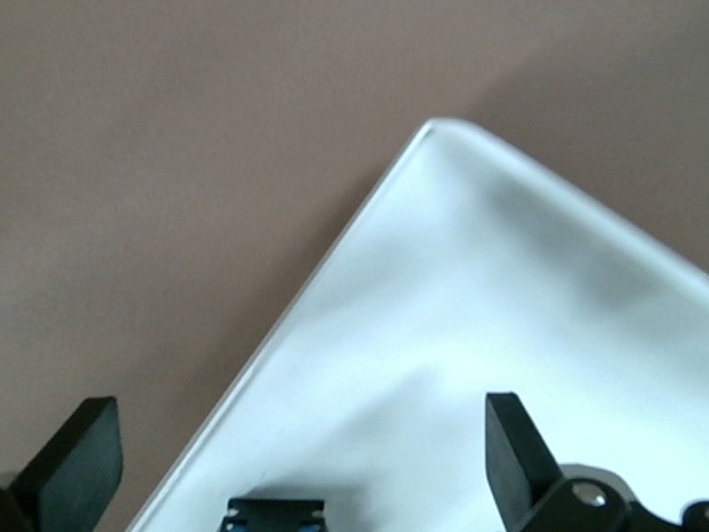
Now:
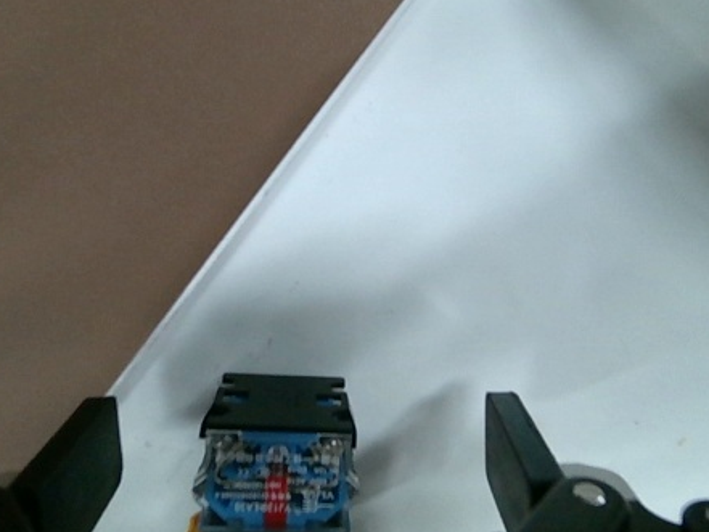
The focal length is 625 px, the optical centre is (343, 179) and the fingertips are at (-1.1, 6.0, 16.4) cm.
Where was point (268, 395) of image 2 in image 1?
[262, 523]
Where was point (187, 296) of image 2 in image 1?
[196, 442]
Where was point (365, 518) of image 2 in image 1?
out of view
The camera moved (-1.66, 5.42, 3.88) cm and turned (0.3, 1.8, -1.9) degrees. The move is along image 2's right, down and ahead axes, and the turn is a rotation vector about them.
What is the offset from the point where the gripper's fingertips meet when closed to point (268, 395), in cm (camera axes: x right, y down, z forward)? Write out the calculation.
Match in image 1: (262, 523)
Lens distortion: small
Corrected for the turn = (262, 523) rotated by (-0.3, -1.8, 1.9) degrees = (230, 526)
Disparity in y = 526 - 395 = 131 px
Pixels from centre = 526 - 179 = 347 px
Depth = (focal length * move down - pixels from centre * move ahead) / disparity = (625 * 5.42 - 347 * 3.88) / 131 = (3387.5 - 1346.36) / 131 = 2041.14 / 131 = 15.6 cm
Right of the camera = (x - centre x) * depth / focal length = (268 - 343) * 15.6 / 625 = -1.9 cm
Down from the camera = (y - centre y) * depth / focal length = (395 - 179) * 15.6 / 625 = 5.4 cm
Offset = (right, down, depth) - fingertips = (-1.9, 5.4, 15.6) - (-1.1, 6.0, 16.4) = (-0.8, -0.6, -0.8) cm
Between the fingers? yes
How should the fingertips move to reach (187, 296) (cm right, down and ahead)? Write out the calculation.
Match in image 1: (196, 442)
Lens distortion: small
Corrected for the turn = (196, 442) rotated by (-0.3, -1.8, 1.9) degrees = (166, 443)
Disparity in y = 443 - 296 = 147 px
Pixels from centre = 443 - 179 = 264 px
Depth = (focal length * move down - pixels from centre * move ahead) / disparity = (625 * 5.42 - 264 * 3.88) / 147 = (3387.5 - 1024.32) / 147 = 2363.18 / 147 = 16.1 cm
Right of the camera = (x - centre x) * depth / focal length = (187 - 343) * 16.1 / 625 = -4.0 cm
Down from the camera = (y - centre y) * depth / focal length = (296 - 179) * 16.1 / 625 = 3.0 cm
Offset = (right, down, depth) - fingertips = (-4.0, 3.0, 16.1) - (-1.1, 6.0, 16.4) = (-2.9, -3.0, -0.3) cm
Between the fingers? no
